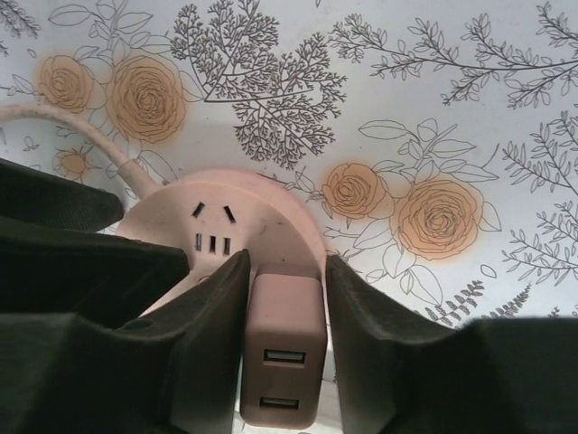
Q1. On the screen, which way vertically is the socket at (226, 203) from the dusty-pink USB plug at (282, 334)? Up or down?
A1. Up.

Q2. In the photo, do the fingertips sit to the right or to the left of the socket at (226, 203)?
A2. Right.

